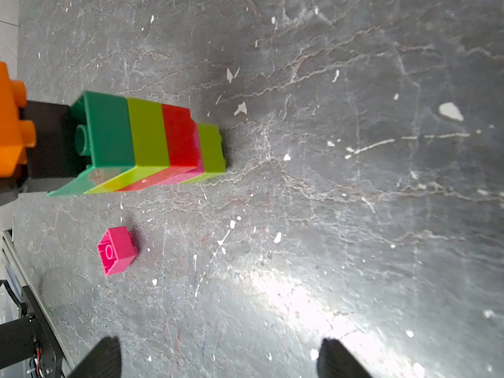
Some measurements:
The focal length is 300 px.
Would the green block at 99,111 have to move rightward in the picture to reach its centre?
yes
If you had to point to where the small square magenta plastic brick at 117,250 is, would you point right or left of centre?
left
